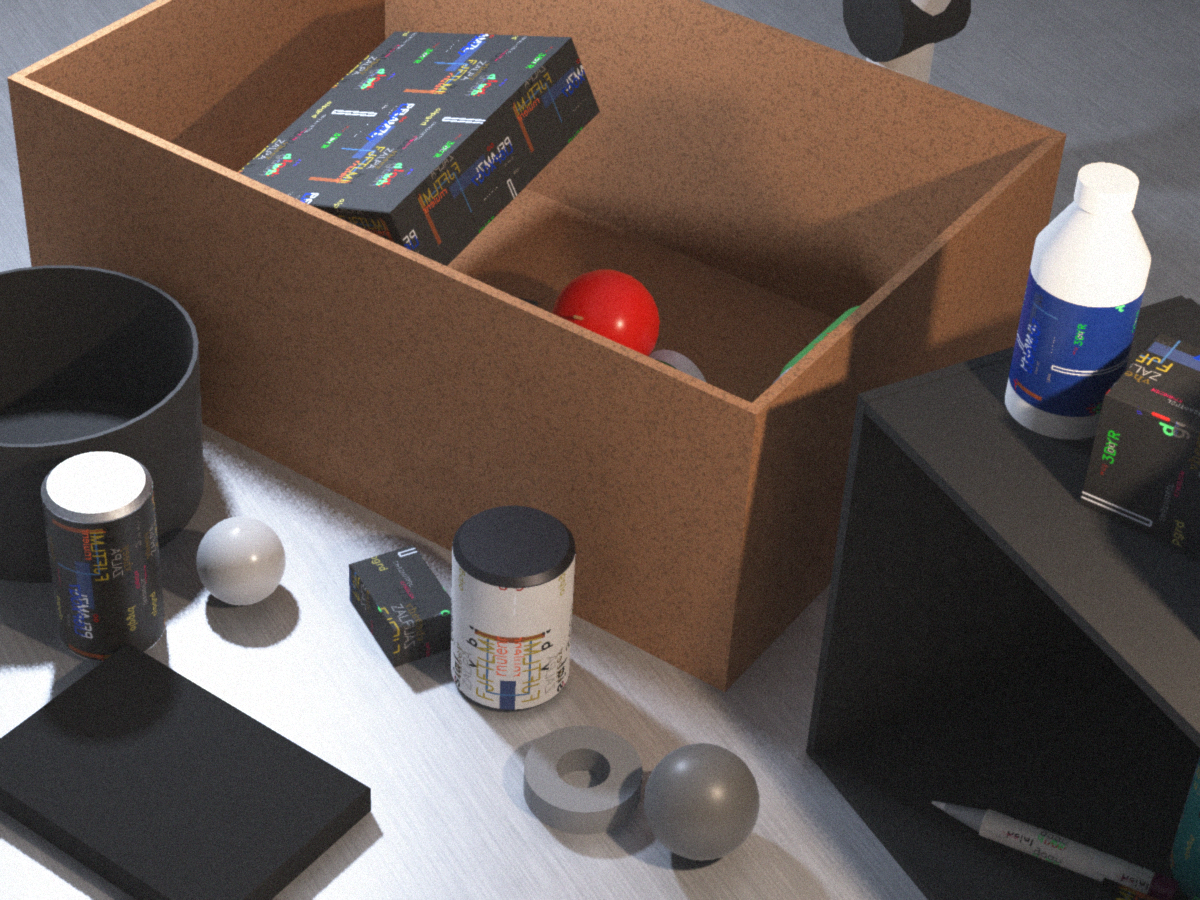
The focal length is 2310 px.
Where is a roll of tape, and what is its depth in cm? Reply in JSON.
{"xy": [577, 802], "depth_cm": 134.2}
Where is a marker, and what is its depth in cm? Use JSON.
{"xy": [1062, 851], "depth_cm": 132.7}
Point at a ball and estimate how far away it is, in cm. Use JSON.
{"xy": [701, 801], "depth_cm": 129.5}
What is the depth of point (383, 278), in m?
1.44
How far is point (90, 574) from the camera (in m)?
1.39
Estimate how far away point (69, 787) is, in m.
1.33
